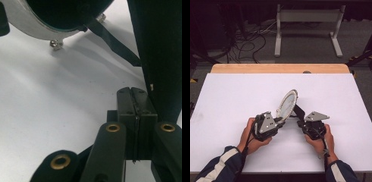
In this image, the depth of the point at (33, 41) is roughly 7 inches.
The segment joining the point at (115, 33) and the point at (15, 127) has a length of 5 inches.
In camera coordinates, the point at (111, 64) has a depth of 6 inches.
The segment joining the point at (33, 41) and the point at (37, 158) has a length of 5 inches.
